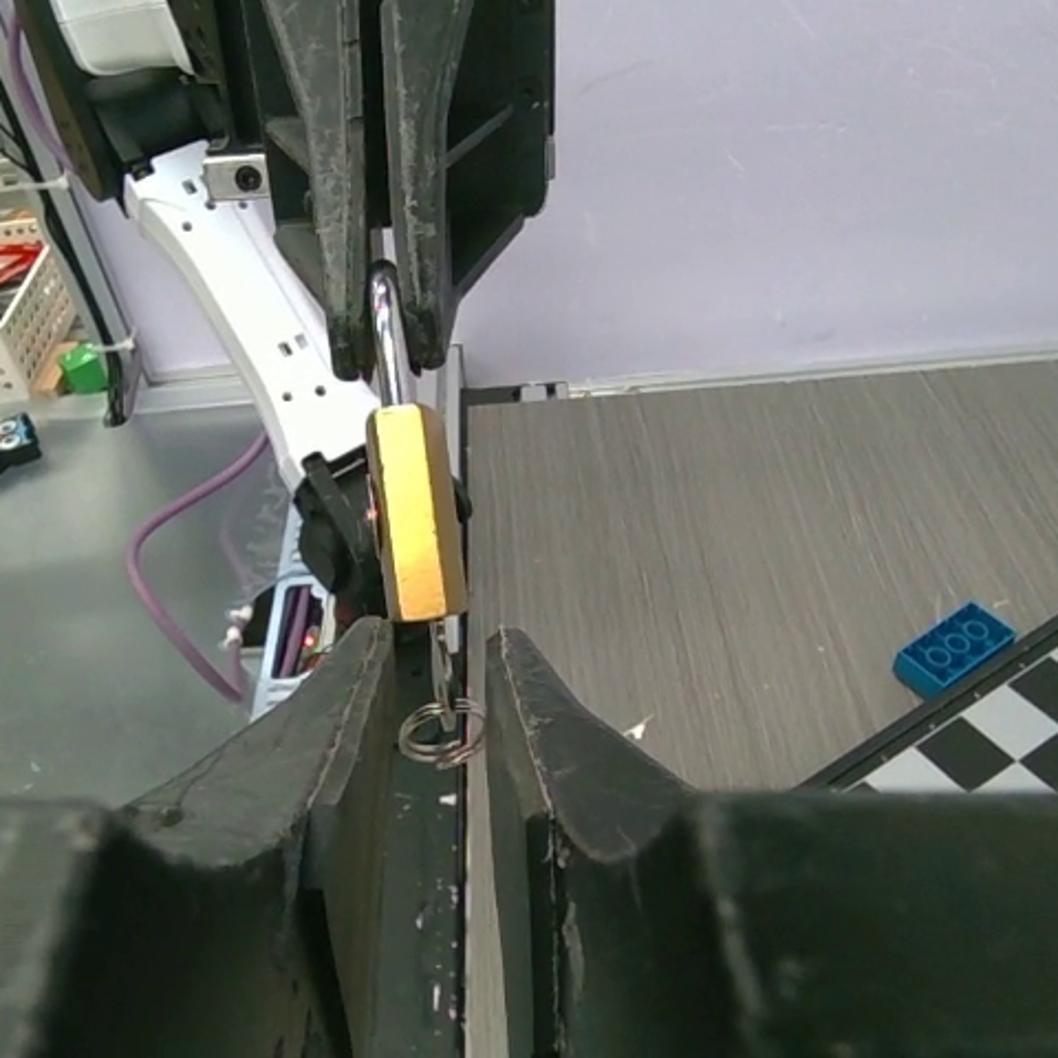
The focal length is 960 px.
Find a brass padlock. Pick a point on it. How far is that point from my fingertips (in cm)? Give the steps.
Where the fingertips would meet: pixel (437, 640), depth ≈ 14.9 cm
Brass padlock: pixel (417, 519), depth ≈ 13.6 cm
Forward = object depth - fingertip depth = 13.6 - 14.9 = -1.3 cm
Right of the fingertips ≈ -0.3 cm
Down from the fingertips ≈ -1.9 cm
Distance = sqrt(forward^2 + right^2 + down^2) = sqrt((-1.3)^2 + (-0.3)^2 + (-1.9)^2) = 2.3 cm
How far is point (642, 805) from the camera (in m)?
0.078
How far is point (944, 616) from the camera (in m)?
0.586
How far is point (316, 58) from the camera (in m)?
0.153
